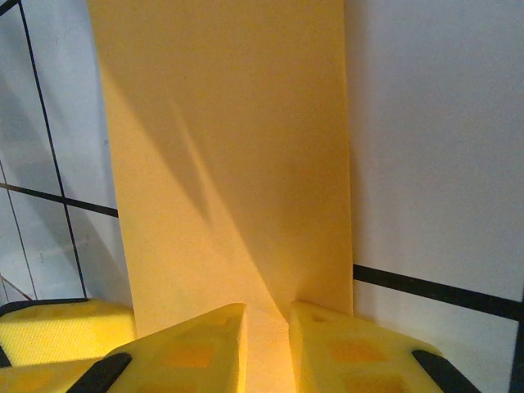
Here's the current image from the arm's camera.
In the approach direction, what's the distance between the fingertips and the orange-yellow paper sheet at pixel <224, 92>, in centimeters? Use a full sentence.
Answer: Projected onto the approach axis, the distance from the fingertips to the orange-yellow paper sheet at pixel <224, 92> comes to 2.4 cm.
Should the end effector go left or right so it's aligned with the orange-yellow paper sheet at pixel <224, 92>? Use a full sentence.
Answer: Relative to my fingers, the orange-yellow paper sheet at pixel <224, 92> is on my left.
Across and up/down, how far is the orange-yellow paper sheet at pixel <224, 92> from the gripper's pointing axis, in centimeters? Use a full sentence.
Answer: The sideways and vertical offset from the gripper's axis to the orange-yellow paper sheet at pixel <224, 92> is 1.2 cm left and 5.9 cm up.
